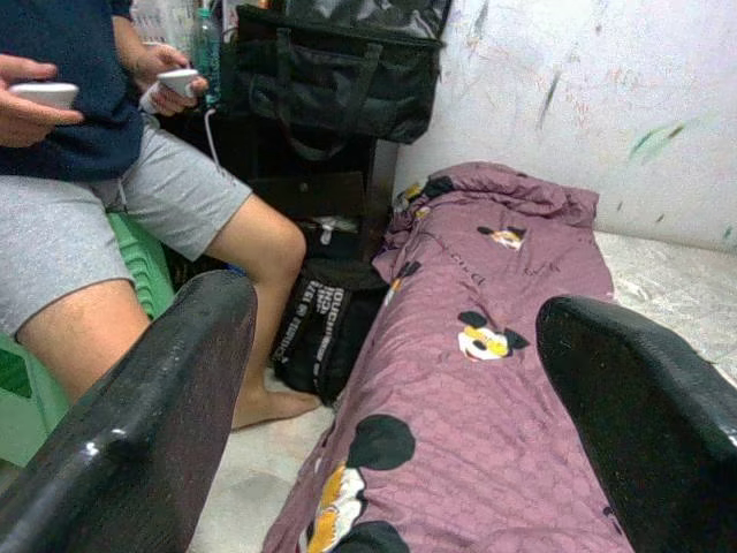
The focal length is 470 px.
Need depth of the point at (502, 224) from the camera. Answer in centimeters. Around 127.4 centimeters.
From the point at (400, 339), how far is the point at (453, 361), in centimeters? They're about 10.0 centimeters apart.
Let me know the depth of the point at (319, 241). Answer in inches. That's 48.7 inches.
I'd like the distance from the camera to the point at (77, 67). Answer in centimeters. It's about 63.7 centimeters away.
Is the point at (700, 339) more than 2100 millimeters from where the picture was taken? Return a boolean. False
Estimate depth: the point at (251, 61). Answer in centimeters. I'd say 102.7 centimeters.
